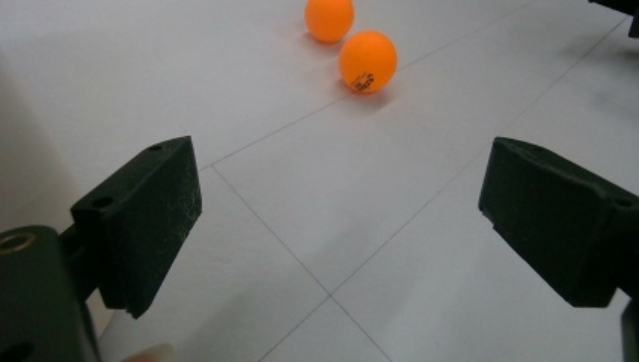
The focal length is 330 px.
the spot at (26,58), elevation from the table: 0.0 cm
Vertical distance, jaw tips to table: 5.8 cm
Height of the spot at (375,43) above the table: 3.7 cm
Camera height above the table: 13.7 cm
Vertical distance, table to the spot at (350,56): 2.8 cm
